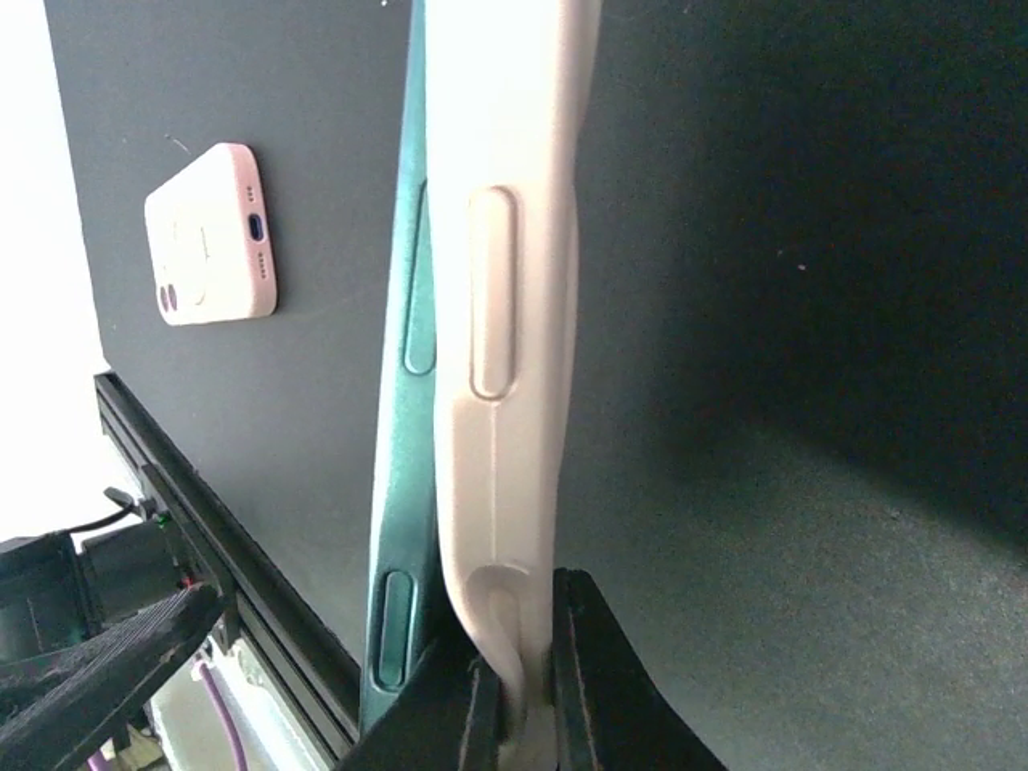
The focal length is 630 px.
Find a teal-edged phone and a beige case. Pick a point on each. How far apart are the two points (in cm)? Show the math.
Teal-edged phone: at (405, 577), depth ≈ 6.7 cm
Beige case: at (204, 216), depth ≈ 28.9 cm
Gap across the image ≈ 16.3 cm
Depth gap = 28.9 - 6.7 = 22.2 cm
Distance = √(gap across the image² + depth gap²) = √(16.3² + 22.2²) = 27.5 cm
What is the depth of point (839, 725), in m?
0.12
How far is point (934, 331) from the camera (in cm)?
9.5
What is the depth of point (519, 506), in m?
0.06
